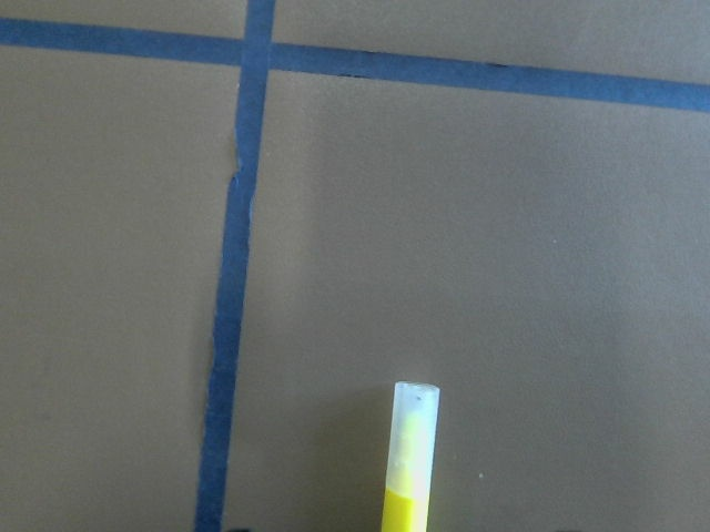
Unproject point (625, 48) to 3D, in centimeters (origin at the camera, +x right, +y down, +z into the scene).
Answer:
(10.0, -8.1, 19.1)

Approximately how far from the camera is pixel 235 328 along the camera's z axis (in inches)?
7.35

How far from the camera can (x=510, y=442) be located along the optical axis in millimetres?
187

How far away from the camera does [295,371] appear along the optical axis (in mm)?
187

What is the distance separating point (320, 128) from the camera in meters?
0.189

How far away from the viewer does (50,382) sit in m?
0.185

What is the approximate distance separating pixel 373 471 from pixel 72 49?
190 millimetres

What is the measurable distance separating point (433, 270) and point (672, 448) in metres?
0.110

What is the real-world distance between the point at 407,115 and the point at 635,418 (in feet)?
0.456

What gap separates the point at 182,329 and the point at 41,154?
83 millimetres

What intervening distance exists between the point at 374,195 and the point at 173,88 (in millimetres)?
84

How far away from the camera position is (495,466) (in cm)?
18.7

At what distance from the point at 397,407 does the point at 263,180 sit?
95 millimetres

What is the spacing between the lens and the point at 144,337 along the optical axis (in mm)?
186

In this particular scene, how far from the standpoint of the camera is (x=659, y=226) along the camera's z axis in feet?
0.622

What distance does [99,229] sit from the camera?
187mm

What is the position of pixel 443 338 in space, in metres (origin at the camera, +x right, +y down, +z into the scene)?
(0.032, 0.027, 0.188)

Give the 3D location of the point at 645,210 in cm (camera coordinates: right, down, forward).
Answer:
(10.7, -2.0, 19.0)
